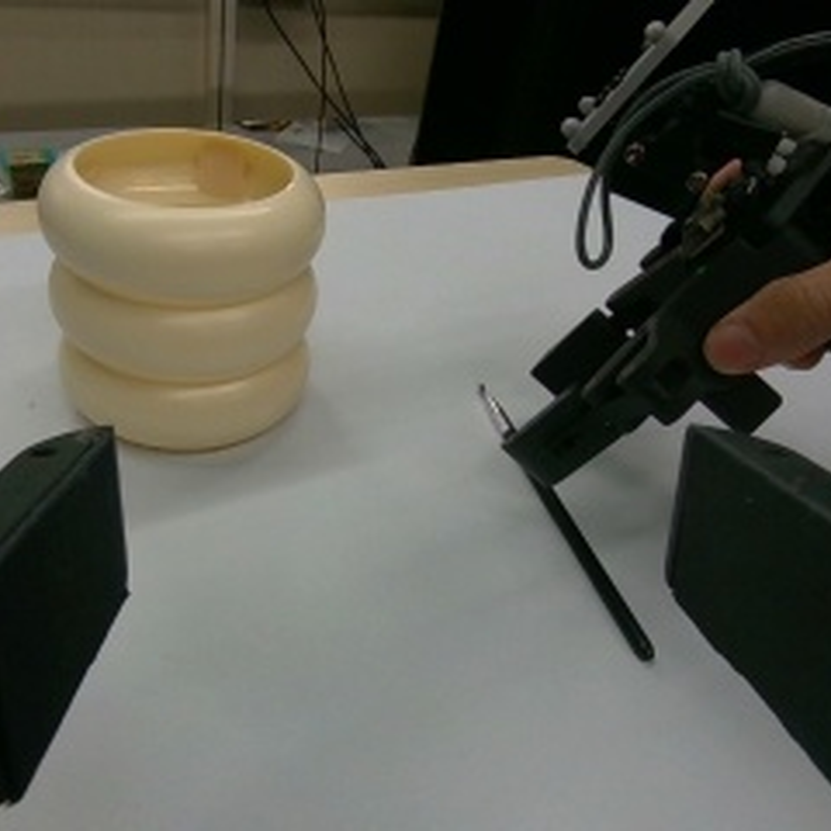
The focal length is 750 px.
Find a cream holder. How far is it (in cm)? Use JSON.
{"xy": [188, 212], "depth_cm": 24.3}
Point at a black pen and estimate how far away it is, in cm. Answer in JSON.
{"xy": [628, 628], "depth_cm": 25.0}
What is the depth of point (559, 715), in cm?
22.5
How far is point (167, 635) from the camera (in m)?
0.230
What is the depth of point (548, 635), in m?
0.248
